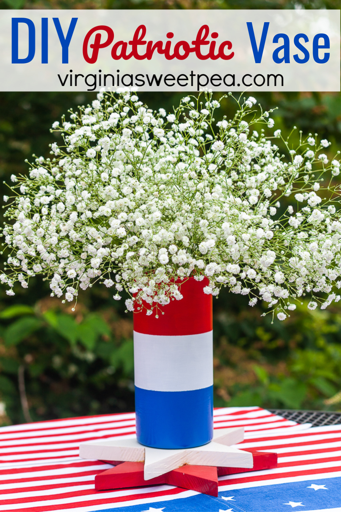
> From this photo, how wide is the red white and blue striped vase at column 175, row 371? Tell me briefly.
Around 7.2 centimeters across.
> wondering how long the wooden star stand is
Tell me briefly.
18.0 centimeters.
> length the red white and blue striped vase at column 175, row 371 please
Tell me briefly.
Roughly 15.5 centimeters.
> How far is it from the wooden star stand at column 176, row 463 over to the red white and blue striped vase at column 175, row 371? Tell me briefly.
roughly 8.4 centimeters
